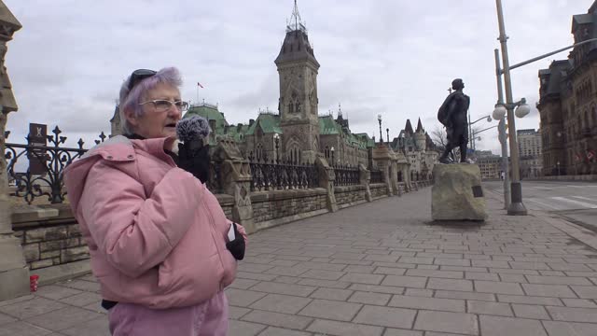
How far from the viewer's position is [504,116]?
14203 mm

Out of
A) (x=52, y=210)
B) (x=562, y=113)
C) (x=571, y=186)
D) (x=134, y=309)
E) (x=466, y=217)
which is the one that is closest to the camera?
(x=134, y=309)

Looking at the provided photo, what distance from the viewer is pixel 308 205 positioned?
13.8m

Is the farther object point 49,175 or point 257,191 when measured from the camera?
point 257,191

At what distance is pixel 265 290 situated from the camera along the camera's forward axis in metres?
4.58

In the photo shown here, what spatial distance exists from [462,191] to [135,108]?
1011 centimetres

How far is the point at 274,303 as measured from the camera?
406 centimetres

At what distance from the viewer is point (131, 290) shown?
4.40ft

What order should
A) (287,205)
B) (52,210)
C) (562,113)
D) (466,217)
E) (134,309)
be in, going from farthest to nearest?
(562,113)
(287,205)
(466,217)
(52,210)
(134,309)

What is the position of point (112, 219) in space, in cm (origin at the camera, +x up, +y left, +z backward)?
(-17, 63, -127)

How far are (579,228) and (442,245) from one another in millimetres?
4214

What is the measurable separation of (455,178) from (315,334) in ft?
27.2

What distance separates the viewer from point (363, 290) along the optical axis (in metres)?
4.42

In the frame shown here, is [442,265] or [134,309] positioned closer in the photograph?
[134,309]

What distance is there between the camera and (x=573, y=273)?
4875mm

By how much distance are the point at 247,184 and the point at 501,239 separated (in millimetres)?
5971

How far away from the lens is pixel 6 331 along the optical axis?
3516 mm

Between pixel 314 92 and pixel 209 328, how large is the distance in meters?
78.4

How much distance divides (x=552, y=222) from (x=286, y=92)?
68.4 m

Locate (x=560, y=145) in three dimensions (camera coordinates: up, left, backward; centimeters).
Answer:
(389, -4456, -6444)

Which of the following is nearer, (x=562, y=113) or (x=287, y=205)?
(x=287, y=205)

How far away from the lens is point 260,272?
18.2 ft

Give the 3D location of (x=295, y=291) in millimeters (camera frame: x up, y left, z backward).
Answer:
(-1464, 39, -4480)
